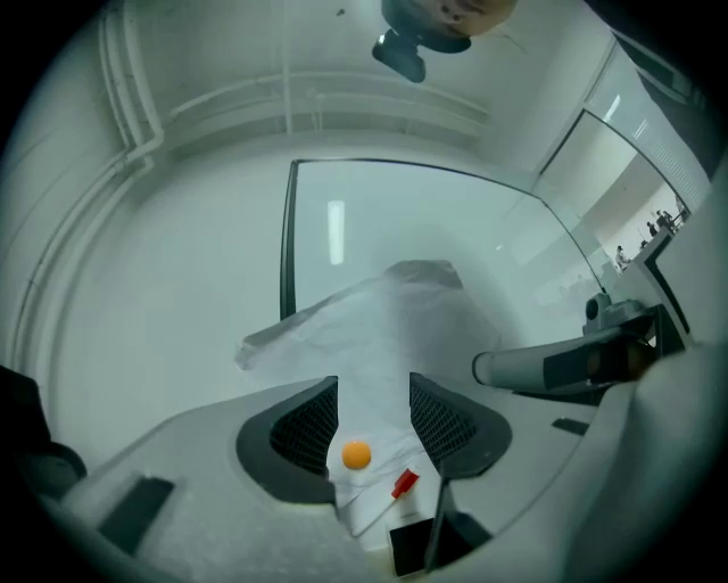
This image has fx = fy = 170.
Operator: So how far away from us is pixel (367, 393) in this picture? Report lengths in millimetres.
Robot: 168 mm
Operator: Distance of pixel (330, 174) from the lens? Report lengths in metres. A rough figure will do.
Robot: 0.35 m
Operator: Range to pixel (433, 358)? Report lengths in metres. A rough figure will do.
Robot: 0.19 m
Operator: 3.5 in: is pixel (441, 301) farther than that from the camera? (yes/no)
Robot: yes
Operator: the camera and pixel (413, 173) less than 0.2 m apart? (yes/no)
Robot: no
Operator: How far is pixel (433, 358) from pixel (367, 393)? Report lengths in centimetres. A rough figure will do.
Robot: 9 cm
